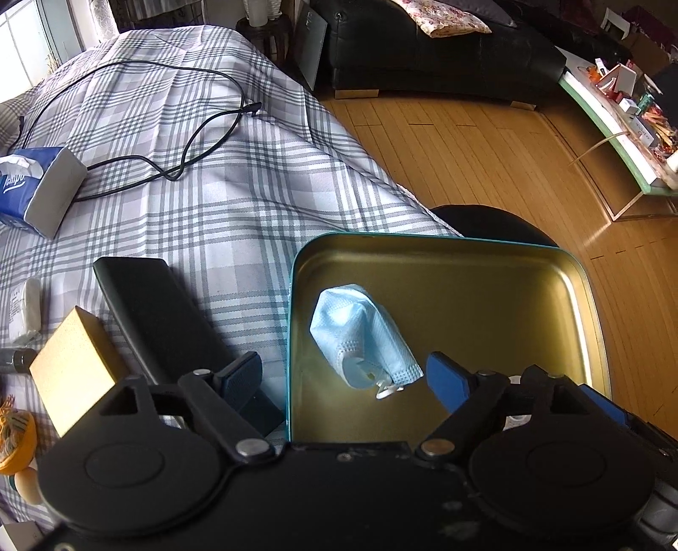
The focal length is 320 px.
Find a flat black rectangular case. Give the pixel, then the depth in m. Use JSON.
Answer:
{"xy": [157, 313], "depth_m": 0.184}

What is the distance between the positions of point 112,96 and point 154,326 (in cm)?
45.3

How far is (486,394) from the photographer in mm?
81

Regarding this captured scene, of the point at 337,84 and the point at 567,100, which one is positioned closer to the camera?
the point at 337,84

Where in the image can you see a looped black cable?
(191, 140)

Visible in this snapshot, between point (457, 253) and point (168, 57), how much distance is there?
586mm

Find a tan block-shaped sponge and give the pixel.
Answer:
(76, 368)

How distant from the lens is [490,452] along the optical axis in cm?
5.4

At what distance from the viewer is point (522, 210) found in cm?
85.2

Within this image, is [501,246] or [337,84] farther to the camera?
[337,84]

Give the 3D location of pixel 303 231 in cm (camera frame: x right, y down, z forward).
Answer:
(-4.2, -4.6, 29.7)

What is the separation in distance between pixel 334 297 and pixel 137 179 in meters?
0.26

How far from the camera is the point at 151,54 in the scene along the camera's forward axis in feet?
1.31

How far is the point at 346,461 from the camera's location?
0.184 ft

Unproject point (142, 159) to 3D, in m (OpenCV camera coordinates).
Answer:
(-0.240, -0.140, 0.295)

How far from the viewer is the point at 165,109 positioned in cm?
33.0

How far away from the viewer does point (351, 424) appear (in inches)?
8.72

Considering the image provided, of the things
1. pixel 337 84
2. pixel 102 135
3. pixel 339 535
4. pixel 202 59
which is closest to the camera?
pixel 339 535

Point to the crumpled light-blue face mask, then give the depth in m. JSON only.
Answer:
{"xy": [360, 335], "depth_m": 0.192}

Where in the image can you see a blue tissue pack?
(34, 190)

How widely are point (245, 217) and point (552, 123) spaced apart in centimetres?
150.0

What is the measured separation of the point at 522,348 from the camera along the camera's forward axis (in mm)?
264
